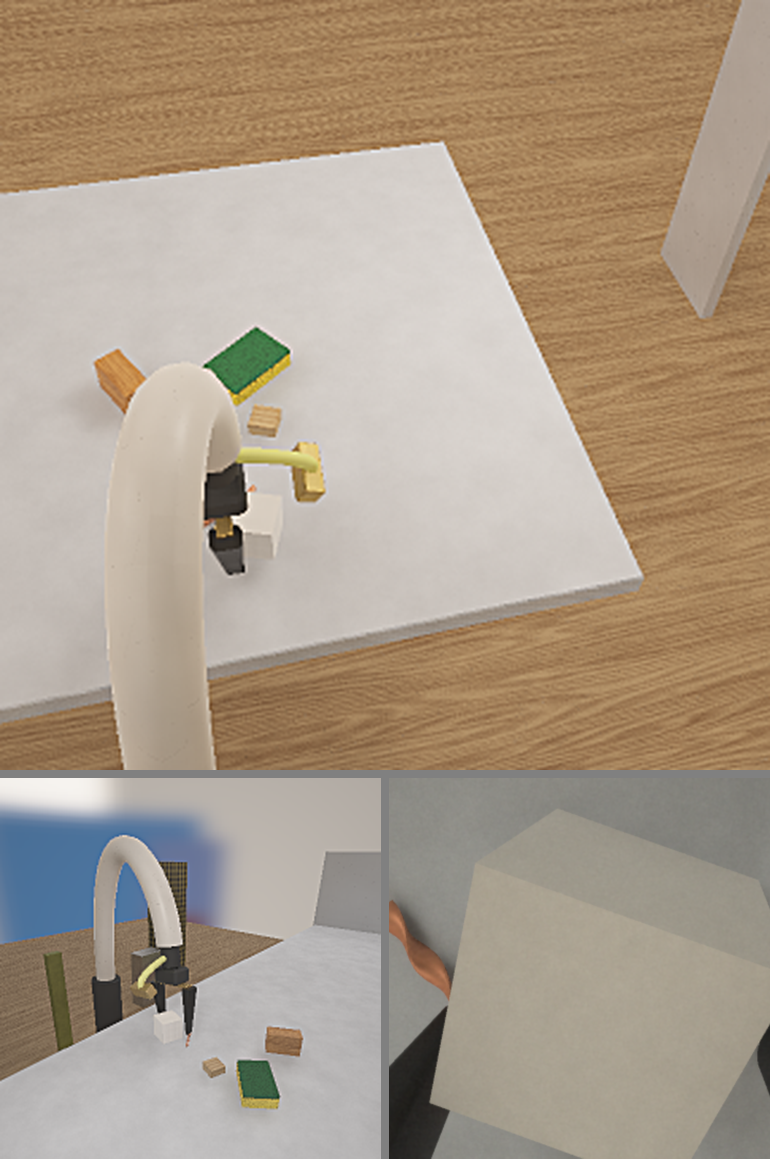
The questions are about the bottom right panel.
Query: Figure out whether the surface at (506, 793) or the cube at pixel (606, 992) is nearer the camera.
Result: cube at pixel (606, 992)
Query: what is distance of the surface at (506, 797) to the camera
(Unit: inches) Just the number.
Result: 4.5
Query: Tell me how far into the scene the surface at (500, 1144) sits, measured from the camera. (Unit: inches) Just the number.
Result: 6.5
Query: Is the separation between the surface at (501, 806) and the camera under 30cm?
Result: Yes.
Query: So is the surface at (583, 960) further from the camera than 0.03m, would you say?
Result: Yes.
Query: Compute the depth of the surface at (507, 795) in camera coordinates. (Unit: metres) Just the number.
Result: 0.115
